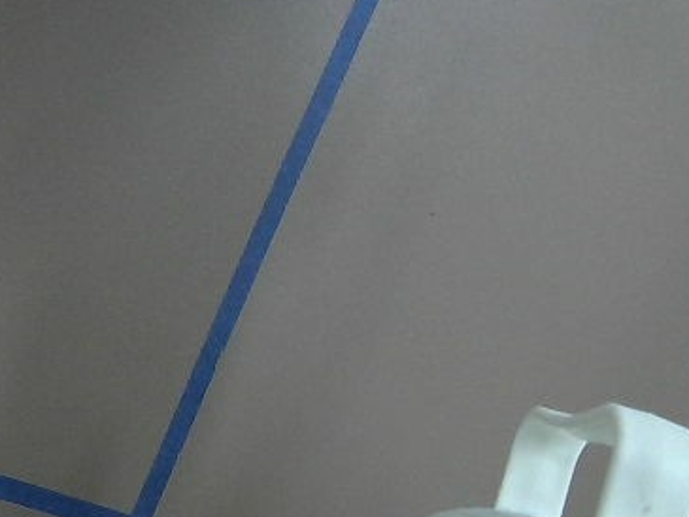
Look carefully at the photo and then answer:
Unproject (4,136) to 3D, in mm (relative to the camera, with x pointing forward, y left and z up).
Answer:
(342, 133, 47)

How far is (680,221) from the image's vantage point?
47.9 centimetres

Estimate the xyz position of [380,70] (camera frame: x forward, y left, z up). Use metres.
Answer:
(0.401, -0.016, 0.084)

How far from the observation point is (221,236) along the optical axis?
381 mm

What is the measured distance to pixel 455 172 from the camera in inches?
16.62

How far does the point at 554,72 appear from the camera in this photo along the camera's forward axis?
0.44 metres

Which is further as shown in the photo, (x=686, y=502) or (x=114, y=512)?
(x=114, y=512)

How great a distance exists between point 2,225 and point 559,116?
26.6 cm

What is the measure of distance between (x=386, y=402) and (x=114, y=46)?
0.665ft

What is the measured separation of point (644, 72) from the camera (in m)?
0.46

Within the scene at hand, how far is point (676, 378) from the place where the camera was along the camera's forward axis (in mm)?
492

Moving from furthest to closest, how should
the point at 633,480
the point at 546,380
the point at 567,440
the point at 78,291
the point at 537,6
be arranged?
the point at 546,380 → the point at 537,6 → the point at 78,291 → the point at 567,440 → the point at 633,480

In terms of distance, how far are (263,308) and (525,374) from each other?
0.15 meters

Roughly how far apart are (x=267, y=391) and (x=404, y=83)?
15.4 centimetres

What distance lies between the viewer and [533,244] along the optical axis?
0.44 m

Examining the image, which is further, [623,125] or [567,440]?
[623,125]

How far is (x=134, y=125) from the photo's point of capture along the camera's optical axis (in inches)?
14.24

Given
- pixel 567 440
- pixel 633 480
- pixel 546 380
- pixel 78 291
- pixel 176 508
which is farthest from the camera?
pixel 546 380

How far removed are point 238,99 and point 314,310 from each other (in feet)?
0.33

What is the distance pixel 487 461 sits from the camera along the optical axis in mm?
449

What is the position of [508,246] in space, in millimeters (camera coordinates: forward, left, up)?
(439, -81, 6)

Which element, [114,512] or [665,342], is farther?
[665,342]

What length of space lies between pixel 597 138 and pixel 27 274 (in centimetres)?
28.3
